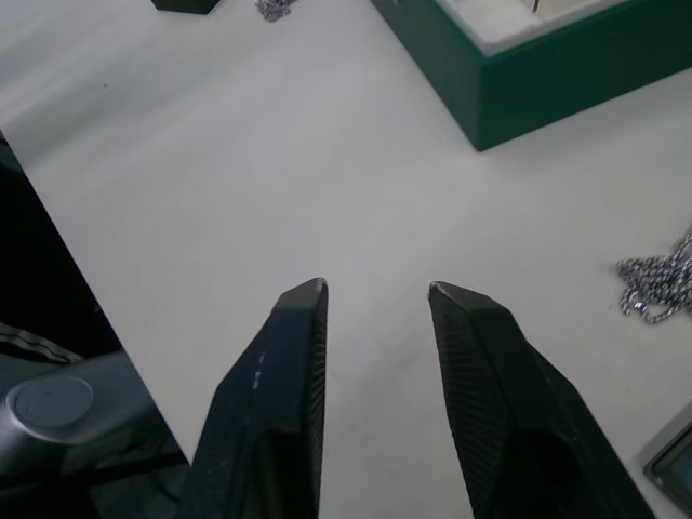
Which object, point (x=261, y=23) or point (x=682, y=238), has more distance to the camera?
point (x=261, y=23)
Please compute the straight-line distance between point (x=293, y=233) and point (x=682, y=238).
18.2 cm
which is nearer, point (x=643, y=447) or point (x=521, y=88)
point (x=643, y=447)
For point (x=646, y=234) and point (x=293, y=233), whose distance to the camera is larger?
point (x=293, y=233)
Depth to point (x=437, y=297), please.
9.8 cm
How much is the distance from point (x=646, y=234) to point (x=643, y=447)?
9.0 cm
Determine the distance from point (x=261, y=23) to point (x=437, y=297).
33.4 cm
